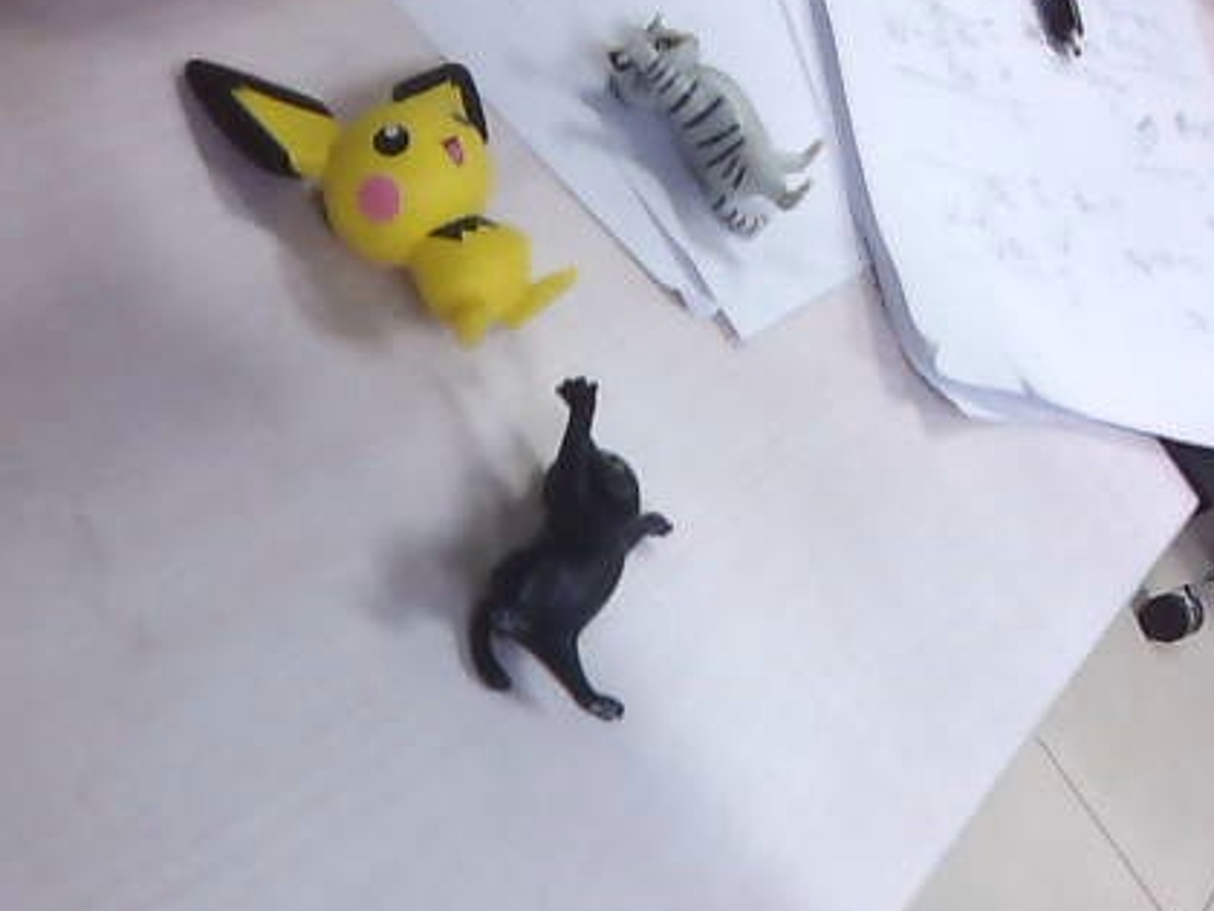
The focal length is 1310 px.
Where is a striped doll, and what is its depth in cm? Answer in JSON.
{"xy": [712, 125], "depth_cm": 30.9}
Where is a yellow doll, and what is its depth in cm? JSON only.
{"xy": [409, 180], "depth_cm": 24.5}
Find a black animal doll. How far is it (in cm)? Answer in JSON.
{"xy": [567, 565], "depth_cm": 23.8}
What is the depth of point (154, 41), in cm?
25.0
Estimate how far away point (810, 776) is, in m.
0.275
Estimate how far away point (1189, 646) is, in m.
1.694
